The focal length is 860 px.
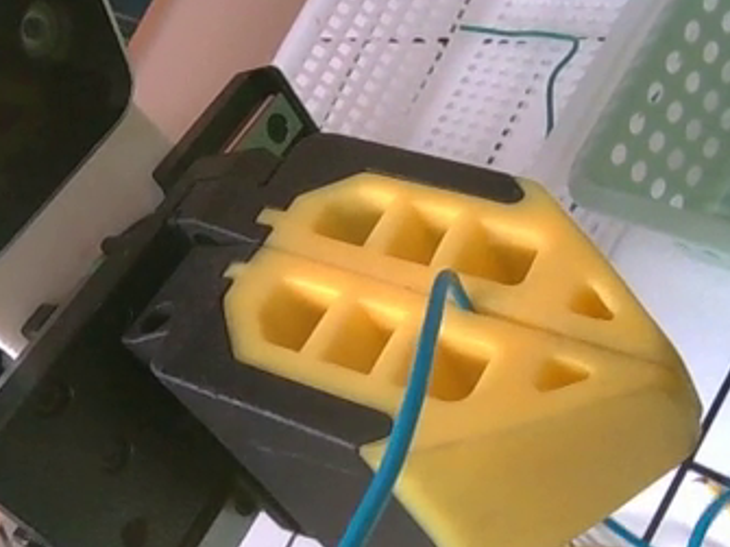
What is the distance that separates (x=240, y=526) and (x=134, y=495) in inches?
1.20

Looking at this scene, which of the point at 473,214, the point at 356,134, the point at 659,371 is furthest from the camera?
the point at 356,134

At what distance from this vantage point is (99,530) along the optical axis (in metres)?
0.13

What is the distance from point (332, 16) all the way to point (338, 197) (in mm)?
461

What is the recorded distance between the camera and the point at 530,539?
0.378 ft

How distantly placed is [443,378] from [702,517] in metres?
0.28

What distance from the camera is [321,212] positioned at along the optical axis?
0.439ft

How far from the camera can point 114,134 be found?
5.39 inches

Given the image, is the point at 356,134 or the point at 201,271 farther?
the point at 356,134

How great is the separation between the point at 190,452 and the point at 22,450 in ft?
0.11

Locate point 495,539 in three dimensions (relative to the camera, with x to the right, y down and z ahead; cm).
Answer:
(1.7, 3.5, 11.3)

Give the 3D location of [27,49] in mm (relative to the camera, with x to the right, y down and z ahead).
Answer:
(-46, -30, 114)

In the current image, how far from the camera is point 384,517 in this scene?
11.9cm

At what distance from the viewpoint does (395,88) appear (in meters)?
0.60

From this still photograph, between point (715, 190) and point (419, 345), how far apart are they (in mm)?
338

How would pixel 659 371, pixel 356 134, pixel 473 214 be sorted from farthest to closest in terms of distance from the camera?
pixel 356 134, pixel 473 214, pixel 659 371

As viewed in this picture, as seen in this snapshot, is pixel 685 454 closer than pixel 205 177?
Yes

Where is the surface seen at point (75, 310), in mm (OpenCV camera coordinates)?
(-45, 6, 130)

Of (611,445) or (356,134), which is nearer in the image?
(611,445)

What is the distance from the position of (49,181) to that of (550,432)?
79mm

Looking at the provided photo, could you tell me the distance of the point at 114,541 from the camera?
0.448 ft

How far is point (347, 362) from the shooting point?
11.8 cm

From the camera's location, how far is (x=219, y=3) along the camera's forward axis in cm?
82.2
